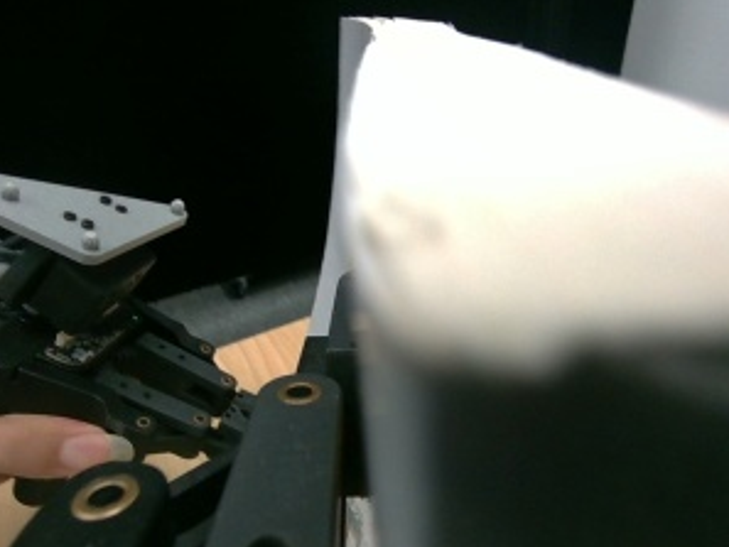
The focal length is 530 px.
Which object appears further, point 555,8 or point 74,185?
point 555,8

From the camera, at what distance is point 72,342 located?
0.704ft

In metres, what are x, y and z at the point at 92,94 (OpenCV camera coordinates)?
(-0.545, -0.360, 1.084)

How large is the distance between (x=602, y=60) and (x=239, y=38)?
2.855 feet

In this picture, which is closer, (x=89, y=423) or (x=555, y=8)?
(x=89, y=423)

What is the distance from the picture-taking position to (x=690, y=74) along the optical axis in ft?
4.457

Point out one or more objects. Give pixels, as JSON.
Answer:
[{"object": "thick white page block", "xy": [607, 226]}]

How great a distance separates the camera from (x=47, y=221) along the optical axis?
0.621ft

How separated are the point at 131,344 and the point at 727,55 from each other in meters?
1.543

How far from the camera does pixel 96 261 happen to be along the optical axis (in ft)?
0.630

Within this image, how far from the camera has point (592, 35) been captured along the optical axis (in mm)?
1292

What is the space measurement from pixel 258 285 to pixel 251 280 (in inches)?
3.98

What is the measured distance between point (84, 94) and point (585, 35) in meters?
1.158

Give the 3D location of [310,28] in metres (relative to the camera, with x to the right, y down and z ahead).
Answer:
(-0.123, -0.567, 1.233)

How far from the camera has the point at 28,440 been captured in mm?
199

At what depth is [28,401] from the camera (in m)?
0.202

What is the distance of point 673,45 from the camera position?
1.373 m

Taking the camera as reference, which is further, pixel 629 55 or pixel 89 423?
pixel 629 55
